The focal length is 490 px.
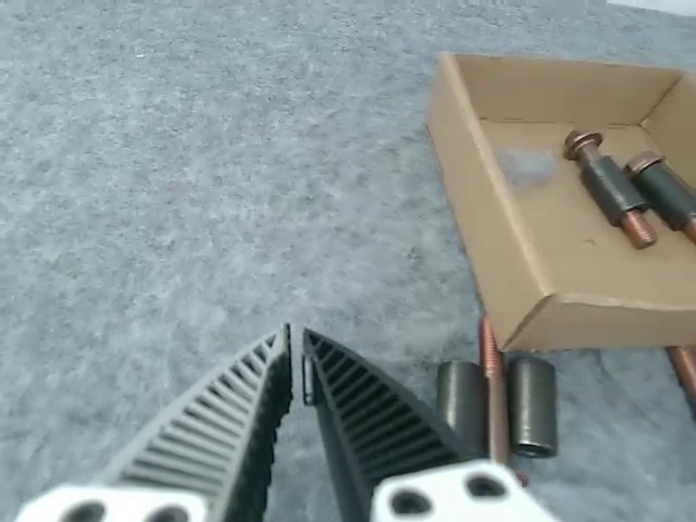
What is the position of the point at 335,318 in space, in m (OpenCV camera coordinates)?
(-0.002, 0.023, 0.196)

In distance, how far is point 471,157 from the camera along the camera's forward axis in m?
0.208

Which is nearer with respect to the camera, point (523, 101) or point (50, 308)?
point (50, 308)

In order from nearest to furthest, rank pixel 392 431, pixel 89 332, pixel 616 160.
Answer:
pixel 392 431 < pixel 89 332 < pixel 616 160

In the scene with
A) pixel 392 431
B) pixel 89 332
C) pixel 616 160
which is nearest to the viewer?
pixel 392 431

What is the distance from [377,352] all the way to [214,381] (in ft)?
0.313

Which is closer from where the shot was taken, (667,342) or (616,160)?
(667,342)

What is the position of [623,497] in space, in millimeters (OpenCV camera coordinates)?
(99, 83, 172)

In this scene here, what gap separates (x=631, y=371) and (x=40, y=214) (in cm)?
24.6

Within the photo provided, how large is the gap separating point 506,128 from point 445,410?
6.93 inches

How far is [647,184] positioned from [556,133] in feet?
0.194

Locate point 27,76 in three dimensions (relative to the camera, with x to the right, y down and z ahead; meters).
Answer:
(-0.158, -0.093, 0.251)

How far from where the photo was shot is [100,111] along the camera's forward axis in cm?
24.4

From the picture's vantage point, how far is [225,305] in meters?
0.192

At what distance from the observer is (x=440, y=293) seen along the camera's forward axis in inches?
8.21

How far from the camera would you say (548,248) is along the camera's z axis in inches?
8.96

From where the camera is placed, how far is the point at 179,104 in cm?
25.2

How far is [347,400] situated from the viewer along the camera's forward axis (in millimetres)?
104

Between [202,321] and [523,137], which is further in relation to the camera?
[523,137]

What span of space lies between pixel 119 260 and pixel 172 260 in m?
0.020

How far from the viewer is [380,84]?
279 mm

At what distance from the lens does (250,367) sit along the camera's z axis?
4.44 inches
